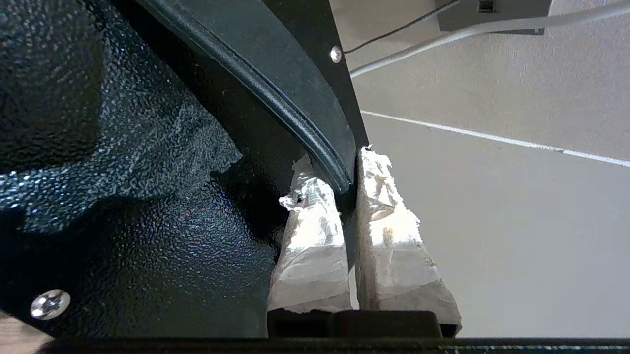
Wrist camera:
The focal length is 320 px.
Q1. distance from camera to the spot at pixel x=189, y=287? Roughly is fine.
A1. 5 inches.

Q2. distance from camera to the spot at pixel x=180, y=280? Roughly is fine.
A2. 5 inches.

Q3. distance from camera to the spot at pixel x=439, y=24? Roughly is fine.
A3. 12 inches.

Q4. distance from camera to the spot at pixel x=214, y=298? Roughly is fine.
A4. 6 inches.

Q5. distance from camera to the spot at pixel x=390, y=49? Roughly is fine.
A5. 15 inches.

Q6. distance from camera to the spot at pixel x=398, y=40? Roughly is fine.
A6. 14 inches.

